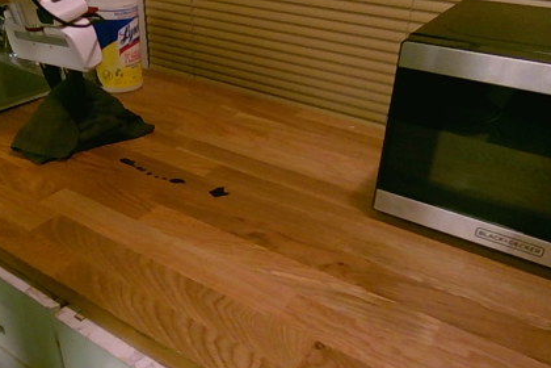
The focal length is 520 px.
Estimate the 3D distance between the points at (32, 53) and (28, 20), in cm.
9.6
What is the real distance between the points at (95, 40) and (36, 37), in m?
0.12
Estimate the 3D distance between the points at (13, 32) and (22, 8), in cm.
11.0
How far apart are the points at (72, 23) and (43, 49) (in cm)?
9.3
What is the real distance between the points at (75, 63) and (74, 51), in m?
0.02
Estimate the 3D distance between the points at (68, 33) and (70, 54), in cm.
4.4
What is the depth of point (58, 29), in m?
0.77
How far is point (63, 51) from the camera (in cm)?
81.4
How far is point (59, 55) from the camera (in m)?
0.83
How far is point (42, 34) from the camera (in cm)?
82.7
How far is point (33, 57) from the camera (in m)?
0.88
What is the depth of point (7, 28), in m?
0.87
